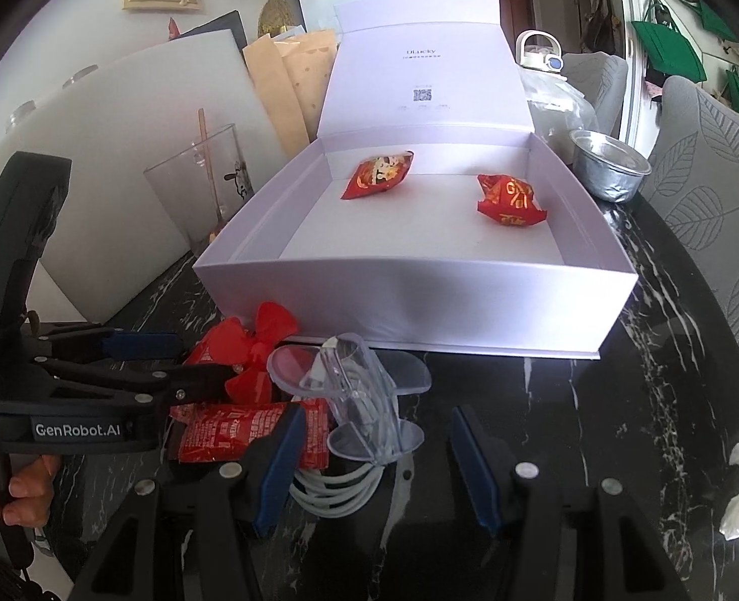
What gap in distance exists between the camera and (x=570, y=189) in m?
0.168

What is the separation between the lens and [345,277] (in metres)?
0.132

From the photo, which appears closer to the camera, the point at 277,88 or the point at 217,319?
the point at 217,319

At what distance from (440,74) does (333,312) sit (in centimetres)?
30.0

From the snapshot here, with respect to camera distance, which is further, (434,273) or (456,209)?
(456,209)

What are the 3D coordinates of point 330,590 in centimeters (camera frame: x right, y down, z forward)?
(-1.7, 11.3, 8.1)

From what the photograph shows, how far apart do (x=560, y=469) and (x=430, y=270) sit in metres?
0.104

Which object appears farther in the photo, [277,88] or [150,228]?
[277,88]

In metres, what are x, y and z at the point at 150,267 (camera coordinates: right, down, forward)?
(-0.225, -0.040, 0.260)

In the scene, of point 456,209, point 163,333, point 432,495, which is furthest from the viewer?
point 456,209

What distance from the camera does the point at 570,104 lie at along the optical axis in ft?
0.758

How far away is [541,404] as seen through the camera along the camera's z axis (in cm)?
12.3

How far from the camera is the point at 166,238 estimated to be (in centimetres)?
26.6

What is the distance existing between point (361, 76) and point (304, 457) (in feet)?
1.232

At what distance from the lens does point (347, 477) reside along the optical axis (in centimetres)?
10.8

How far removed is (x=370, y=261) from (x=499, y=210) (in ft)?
0.441

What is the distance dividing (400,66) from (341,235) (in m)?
0.235

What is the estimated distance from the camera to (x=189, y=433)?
0.119 metres

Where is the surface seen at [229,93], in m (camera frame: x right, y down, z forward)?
(-0.164, -0.248, 0.278)

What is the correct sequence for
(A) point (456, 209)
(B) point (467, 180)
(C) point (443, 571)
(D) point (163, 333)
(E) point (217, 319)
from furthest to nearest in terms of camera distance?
(B) point (467, 180) > (A) point (456, 209) > (E) point (217, 319) > (D) point (163, 333) > (C) point (443, 571)

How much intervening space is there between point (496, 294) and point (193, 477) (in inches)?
6.79

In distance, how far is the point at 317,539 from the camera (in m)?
0.098

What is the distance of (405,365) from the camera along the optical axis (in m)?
0.142
